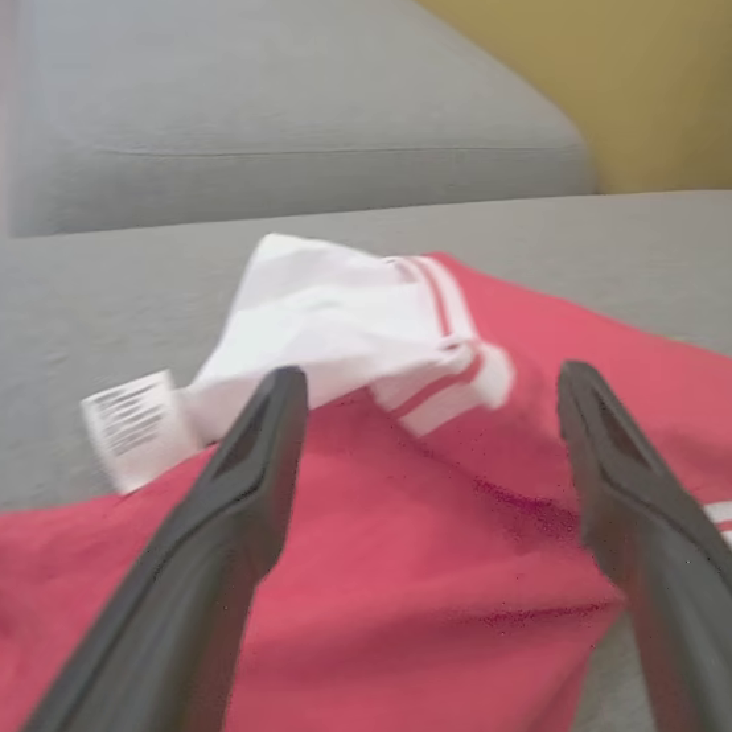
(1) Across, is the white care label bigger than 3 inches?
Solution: No
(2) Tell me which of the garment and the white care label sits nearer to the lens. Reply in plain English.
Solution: Depth-wise, of the garment and the white care label, the nearer is the garment.
